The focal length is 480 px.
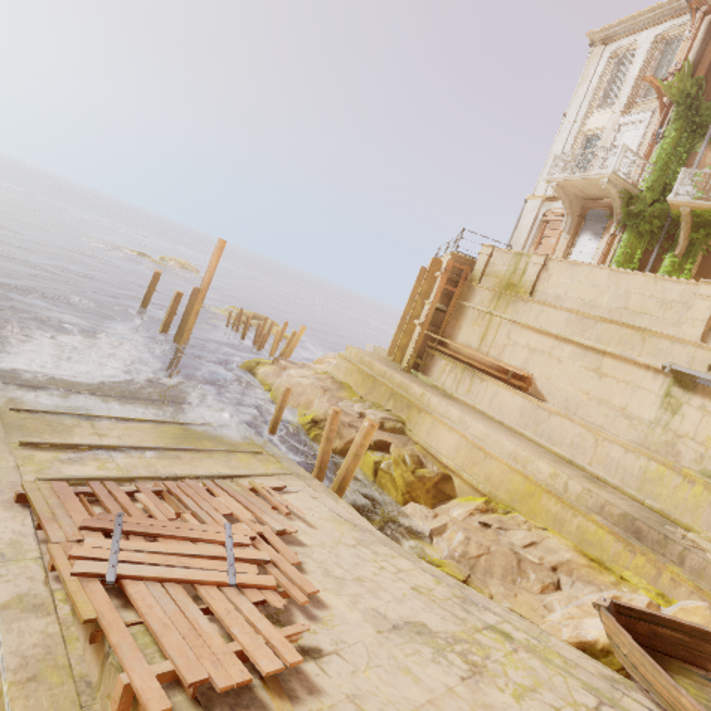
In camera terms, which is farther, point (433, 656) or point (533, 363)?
point (533, 363)

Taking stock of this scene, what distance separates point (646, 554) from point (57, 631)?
1020cm

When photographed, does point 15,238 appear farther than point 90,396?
Yes

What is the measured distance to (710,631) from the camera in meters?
6.57

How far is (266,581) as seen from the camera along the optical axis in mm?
6685

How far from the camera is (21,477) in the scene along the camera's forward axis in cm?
832

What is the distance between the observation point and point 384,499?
1412 cm

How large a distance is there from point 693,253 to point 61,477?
1983 cm

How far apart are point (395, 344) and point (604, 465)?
516 inches

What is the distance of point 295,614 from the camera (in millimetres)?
6656

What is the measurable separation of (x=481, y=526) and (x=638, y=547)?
3.32 metres

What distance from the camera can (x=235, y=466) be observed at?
11725 millimetres

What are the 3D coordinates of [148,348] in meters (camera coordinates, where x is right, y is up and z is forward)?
(-9.72, 0.37, 22.38)

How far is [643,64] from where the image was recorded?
64.9 ft

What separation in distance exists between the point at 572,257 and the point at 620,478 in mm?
11431

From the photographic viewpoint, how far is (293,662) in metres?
5.34

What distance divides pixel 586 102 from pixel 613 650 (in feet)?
76.9

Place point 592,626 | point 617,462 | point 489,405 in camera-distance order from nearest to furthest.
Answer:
point 592,626, point 617,462, point 489,405

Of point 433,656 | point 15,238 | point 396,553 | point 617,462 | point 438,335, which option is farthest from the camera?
point 15,238

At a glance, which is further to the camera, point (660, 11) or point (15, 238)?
point (15, 238)

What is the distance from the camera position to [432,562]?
418 inches

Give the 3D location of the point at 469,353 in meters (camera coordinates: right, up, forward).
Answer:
(4.12, 0.12, 17.34)

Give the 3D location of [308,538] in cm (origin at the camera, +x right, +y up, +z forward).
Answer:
(-87, -336, 912)
